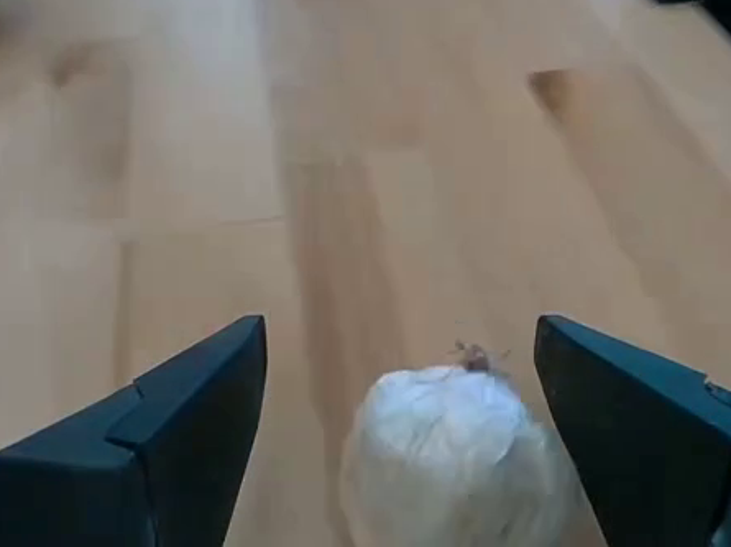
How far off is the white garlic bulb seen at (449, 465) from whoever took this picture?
0.082 meters

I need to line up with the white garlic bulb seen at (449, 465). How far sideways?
0.005 meters to the right

